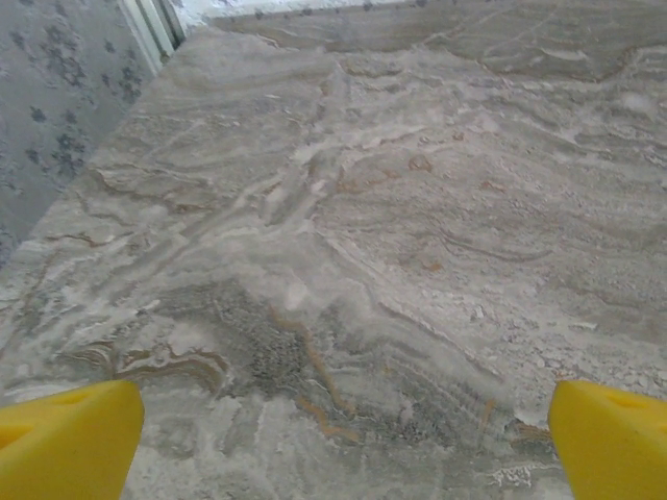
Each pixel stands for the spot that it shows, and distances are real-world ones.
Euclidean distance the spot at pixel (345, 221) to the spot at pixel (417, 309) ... 65mm
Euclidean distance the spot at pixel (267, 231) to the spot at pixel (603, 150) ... 193mm
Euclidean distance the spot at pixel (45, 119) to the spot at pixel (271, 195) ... 234mm
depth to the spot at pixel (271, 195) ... 242mm
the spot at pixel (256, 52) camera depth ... 366mm
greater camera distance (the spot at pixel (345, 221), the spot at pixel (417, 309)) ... the spot at pixel (345, 221)
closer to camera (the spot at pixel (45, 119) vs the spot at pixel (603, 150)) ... the spot at pixel (603, 150)
